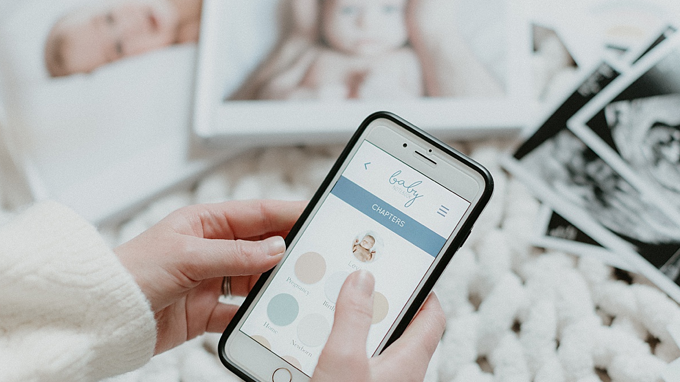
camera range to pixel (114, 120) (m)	0.504
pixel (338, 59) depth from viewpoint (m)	0.500
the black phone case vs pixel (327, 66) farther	pixel (327, 66)
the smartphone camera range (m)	0.421
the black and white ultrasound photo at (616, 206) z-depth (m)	0.470
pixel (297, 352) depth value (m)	0.416
